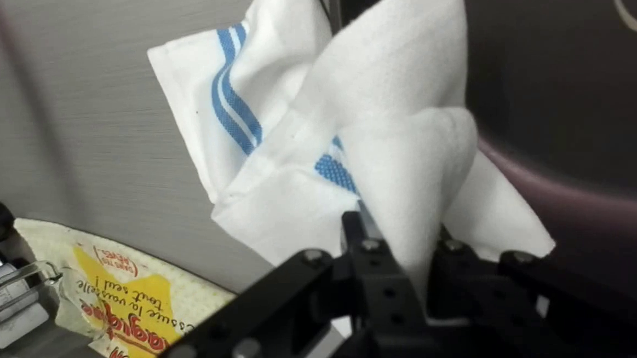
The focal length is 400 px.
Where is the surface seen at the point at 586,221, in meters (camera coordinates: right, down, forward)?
(0.163, 0.026, 0.247)

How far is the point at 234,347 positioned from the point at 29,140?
2.113 ft

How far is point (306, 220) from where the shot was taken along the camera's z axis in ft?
0.588

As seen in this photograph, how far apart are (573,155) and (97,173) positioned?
1.704 ft

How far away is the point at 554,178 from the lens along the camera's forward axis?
249 mm

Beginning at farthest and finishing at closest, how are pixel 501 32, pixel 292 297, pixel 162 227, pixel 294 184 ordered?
pixel 162 227 > pixel 501 32 > pixel 294 184 > pixel 292 297

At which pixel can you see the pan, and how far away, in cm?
[564, 95], 23.4 cm

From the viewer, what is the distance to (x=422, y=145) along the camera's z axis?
0.139m

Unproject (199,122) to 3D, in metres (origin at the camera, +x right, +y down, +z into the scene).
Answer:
(-0.099, -0.047, 0.333)

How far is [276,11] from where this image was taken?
0.284m

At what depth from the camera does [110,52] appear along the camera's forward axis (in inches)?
16.29

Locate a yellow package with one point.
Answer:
(132,292)

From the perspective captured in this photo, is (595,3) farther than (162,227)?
No

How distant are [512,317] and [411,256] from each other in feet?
0.140

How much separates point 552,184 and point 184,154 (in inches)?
13.08

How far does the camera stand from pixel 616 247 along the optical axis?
24.5 centimetres

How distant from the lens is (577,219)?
248mm

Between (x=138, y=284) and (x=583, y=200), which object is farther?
(x=138, y=284)

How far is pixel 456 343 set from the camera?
90 mm

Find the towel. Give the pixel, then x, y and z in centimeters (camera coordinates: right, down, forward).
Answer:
(400, 78), at (2.8, -3.5, 14.1)
